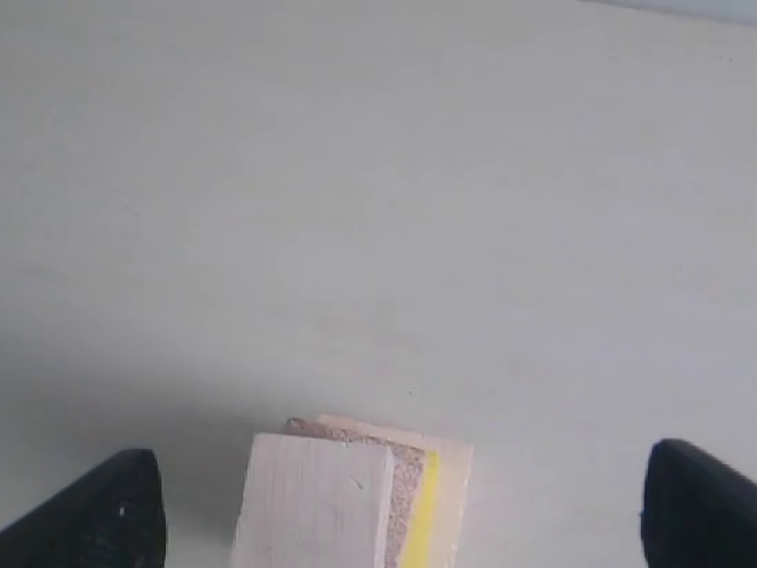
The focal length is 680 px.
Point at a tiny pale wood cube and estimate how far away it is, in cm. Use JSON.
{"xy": [312, 521], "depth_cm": 18.8}
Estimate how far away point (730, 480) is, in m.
0.10
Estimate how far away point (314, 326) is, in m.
0.45
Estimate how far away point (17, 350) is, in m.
0.46
